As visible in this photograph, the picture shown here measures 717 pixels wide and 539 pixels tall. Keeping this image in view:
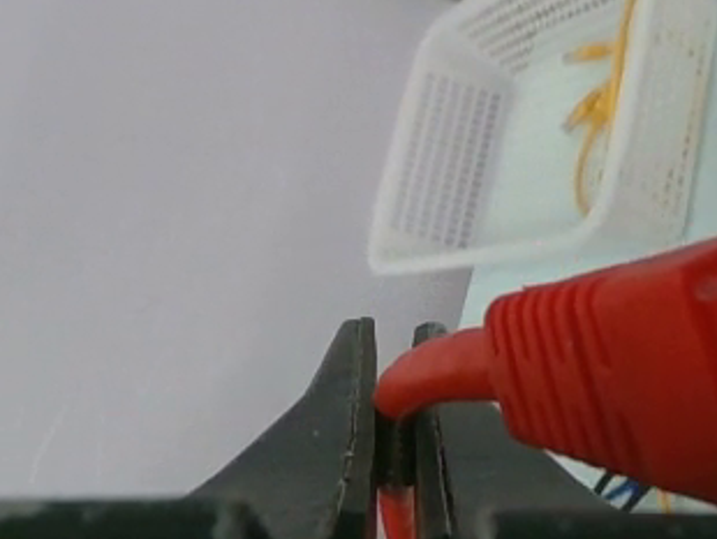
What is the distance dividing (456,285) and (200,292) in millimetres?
257

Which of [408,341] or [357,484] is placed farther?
[408,341]

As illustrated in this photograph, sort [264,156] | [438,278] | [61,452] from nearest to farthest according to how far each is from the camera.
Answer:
[61,452], [264,156], [438,278]

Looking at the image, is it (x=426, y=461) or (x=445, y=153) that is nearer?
(x=426, y=461)

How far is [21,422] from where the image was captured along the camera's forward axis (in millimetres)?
776

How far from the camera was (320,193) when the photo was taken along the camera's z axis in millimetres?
873

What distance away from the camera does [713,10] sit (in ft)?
2.112

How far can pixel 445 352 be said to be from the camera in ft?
0.309

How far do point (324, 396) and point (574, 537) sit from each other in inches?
2.91

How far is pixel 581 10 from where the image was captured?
771mm

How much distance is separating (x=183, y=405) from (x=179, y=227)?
6.30 inches

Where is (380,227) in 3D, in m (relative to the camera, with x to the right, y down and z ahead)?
(0.021, -0.040, 0.853)

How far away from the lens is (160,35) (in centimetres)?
81.1

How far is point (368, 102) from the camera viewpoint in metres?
0.890

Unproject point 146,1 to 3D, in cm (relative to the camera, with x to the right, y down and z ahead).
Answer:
(-18.8, -23.9, 80.6)

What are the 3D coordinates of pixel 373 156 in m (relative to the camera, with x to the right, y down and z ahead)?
(0.016, -0.112, 0.893)

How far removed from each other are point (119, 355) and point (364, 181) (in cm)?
28.1

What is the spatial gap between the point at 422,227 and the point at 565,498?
793 mm

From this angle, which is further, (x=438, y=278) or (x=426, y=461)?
(x=438, y=278)

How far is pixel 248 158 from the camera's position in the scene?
33.30 inches

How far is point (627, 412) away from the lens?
2.69 inches

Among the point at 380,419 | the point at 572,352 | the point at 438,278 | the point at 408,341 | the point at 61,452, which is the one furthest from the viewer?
the point at 438,278

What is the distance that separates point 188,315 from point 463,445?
75.5 centimetres
